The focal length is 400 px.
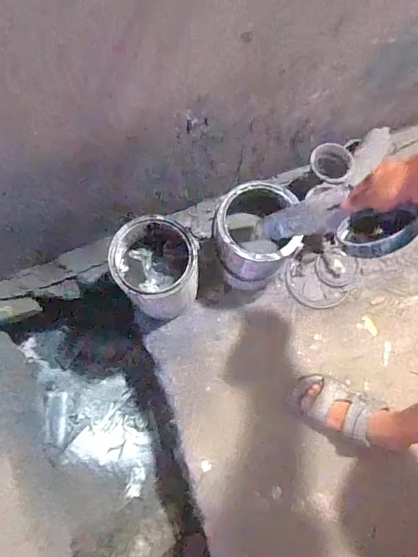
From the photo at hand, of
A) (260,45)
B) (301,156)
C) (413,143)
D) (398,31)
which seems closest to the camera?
(260,45)

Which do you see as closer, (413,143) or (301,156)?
(301,156)

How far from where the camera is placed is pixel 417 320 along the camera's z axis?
0.930m

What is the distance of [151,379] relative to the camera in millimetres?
1084

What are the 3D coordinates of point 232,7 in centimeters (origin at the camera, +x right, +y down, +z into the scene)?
(2.9, -34.7, 54.3)

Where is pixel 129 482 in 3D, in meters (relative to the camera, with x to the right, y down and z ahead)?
(-0.214, 0.552, 1.021)

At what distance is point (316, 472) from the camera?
0.814 metres

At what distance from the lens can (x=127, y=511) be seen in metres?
1.003

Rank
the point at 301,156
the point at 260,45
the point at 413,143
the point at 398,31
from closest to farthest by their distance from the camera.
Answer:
the point at 260,45
the point at 398,31
the point at 301,156
the point at 413,143

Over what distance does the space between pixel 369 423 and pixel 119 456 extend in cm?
65.2

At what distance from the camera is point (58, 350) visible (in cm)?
115.2

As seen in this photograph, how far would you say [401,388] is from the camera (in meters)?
0.866

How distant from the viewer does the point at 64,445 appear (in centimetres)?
102.2

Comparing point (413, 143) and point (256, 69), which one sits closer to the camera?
point (256, 69)

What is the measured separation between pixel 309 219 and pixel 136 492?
83.6 centimetres

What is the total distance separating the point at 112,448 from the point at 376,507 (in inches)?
25.96

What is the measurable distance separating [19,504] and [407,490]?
0.935 m

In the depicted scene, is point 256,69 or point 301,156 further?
point 301,156

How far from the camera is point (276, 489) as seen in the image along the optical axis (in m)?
0.808

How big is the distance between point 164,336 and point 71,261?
0.292m

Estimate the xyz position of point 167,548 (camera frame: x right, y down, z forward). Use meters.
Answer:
(-0.108, 0.705, 0.979)

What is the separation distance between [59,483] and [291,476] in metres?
0.607

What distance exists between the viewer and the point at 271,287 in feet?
3.089
